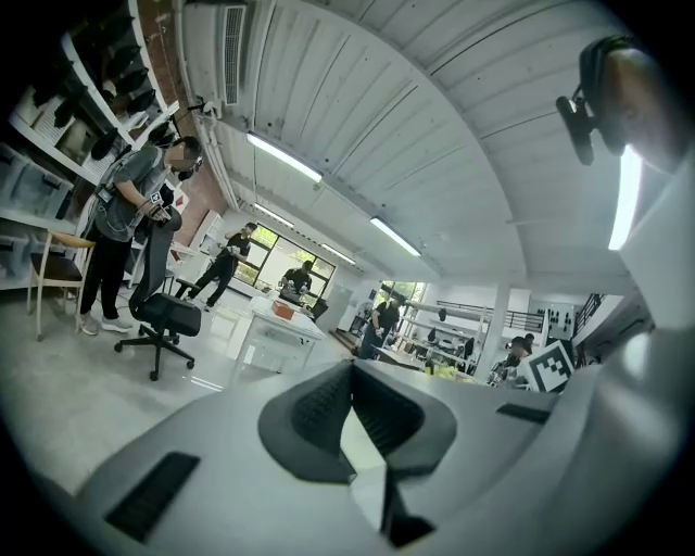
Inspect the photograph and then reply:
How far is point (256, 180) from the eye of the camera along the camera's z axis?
127.84 inches

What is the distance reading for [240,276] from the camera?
4622mm

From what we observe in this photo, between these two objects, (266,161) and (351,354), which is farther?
(351,354)

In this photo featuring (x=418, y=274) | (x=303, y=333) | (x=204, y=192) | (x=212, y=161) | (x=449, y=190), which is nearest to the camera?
(x=303, y=333)

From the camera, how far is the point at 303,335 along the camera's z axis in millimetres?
1179

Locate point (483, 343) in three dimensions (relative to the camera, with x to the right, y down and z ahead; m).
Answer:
(2.423, 1.165, 2.300)

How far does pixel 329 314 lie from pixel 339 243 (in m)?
2.379

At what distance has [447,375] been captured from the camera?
0.435 metres

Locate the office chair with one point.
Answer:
(163, 317)

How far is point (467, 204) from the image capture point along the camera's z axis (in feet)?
5.811

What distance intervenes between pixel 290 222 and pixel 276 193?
847mm

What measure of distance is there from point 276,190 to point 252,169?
0.719 meters

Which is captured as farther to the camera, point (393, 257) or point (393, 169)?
point (393, 257)

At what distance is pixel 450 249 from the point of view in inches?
111.41

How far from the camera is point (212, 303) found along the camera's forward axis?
7.887ft

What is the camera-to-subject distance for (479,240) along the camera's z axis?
221.6 cm

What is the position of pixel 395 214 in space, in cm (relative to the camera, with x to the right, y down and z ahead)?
(83.6, -111.4, 266.8)

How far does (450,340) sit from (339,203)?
3418mm
